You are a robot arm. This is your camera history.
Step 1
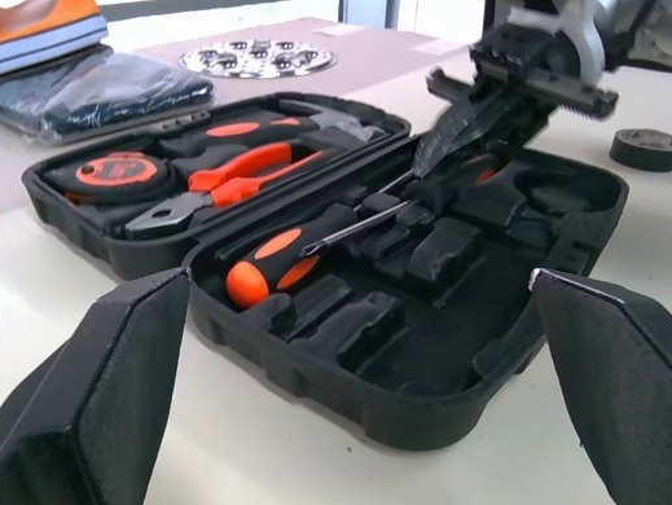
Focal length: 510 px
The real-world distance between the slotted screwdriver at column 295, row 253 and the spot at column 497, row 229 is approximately 116 mm.
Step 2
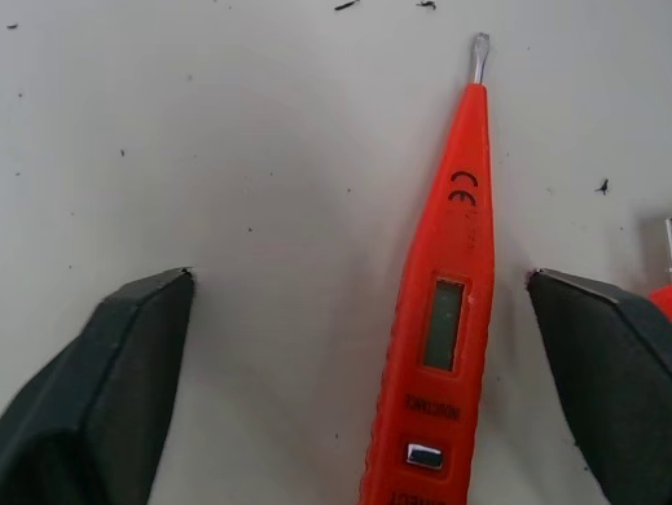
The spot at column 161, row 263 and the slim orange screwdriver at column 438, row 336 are 55 mm apart.
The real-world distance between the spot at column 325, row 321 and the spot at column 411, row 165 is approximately 37 mm.
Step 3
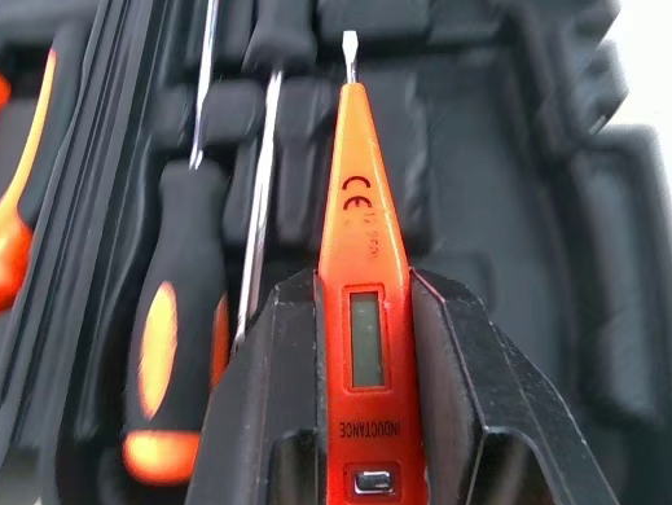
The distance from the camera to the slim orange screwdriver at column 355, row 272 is 90 mm.
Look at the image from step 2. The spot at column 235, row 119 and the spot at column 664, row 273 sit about 96 mm from each other.
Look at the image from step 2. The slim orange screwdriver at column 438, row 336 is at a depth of 93 mm.
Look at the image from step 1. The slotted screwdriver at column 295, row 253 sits 238 mm from the camera.
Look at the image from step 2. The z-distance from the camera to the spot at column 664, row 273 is 108 mm.
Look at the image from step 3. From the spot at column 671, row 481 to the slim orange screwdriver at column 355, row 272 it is 72 mm.
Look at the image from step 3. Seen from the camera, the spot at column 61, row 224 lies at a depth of 137 mm.
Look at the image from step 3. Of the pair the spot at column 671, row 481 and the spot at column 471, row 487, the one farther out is the spot at column 671, row 481.
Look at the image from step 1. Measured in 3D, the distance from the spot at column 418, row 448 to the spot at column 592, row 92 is 192 mm.
